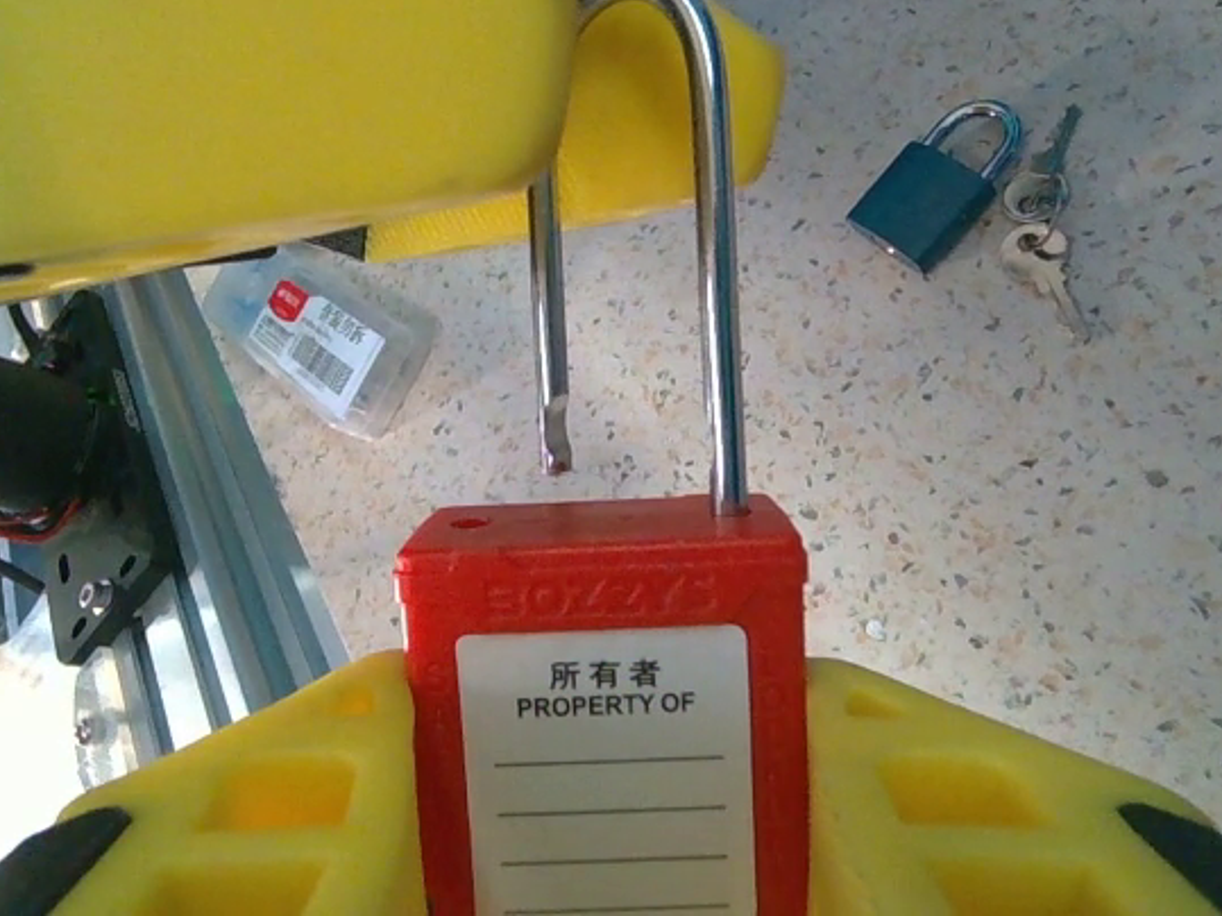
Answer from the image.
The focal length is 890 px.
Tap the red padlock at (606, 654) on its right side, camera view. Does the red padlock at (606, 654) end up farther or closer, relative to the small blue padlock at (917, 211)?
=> farther
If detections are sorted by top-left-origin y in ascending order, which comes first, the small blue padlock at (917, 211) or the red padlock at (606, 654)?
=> the small blue padlock
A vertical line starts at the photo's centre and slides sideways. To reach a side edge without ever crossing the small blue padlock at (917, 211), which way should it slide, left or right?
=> left
